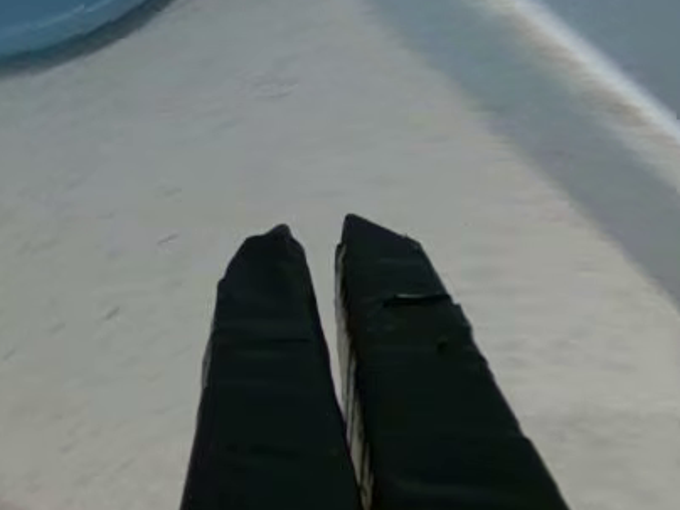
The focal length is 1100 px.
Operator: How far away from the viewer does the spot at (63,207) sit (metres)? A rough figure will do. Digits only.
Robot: 0.40
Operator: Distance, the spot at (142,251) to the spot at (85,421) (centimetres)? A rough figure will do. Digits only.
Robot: 7
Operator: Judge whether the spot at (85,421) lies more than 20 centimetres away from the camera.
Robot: yes
